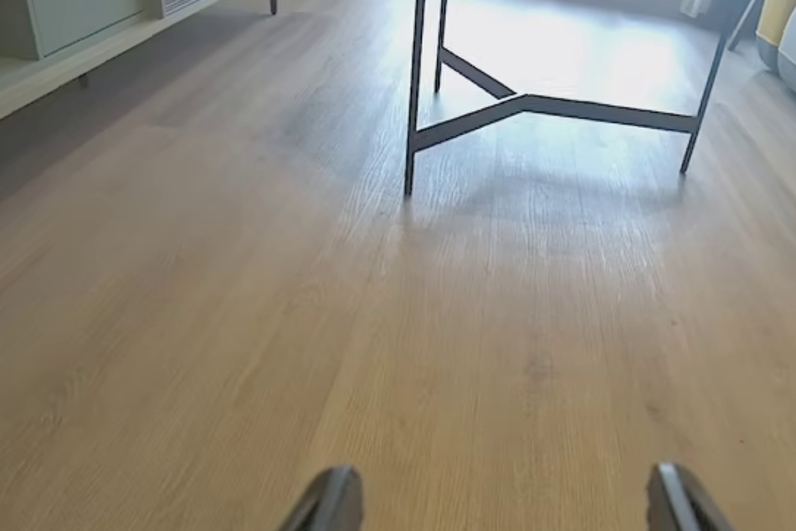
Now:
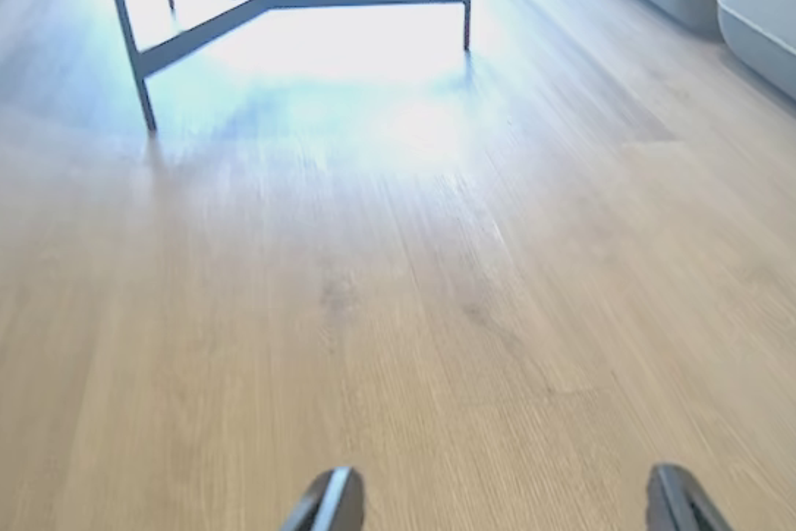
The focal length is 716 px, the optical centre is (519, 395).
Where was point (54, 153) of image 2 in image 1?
[328, 197]
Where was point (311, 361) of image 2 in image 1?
[508, 418]
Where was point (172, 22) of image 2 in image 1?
[435, 104]
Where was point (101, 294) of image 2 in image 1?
[349, 322]
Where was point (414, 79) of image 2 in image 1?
[633, 192]
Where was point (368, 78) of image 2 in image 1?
[591, 182]
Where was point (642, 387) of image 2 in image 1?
out of view
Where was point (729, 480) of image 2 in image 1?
out of view
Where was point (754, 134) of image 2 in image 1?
out of view
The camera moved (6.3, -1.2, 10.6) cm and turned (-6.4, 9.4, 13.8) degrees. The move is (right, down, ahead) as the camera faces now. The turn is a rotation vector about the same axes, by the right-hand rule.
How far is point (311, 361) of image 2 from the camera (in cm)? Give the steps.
In image 1: (508, 418)
Lens distortion: small
With the camera's turn undone = (508, 418) rotated by (6.4, -9.4, -13.8) degrees = (386, 355)
Parallax in x = 386 - 311 = 75 px
Pixels from centre = 386 - 519 = -133 px
Depth = (focal length · move right - pixels from centre · move ahead) / parallax = (716 · 6.3 - (-133) · 10.6) / 75 = (4510.8 - (-1409.8)) / 75 = 5920.6 / 75 = 78.9 cm
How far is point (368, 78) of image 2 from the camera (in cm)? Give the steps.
In image 1: (591, 182)
Lens distortion: small
With the camera's turn undone = (591, 182) rotated by (6.4, -9.4, -13.8) degrees = (410, 94)
Parallax in x = 410 - 368 = 42 px
Pixels from centre = 410 - 519 = -109 px
Depth = (focal length · move right - pixels from centre · move ahead) / parallax = (716 · 6.3 - (-109) · 10.6) / 42 = (4510.8 - (-1155.4)) / 42 = 5666.2 / 42 = 134.9 cm
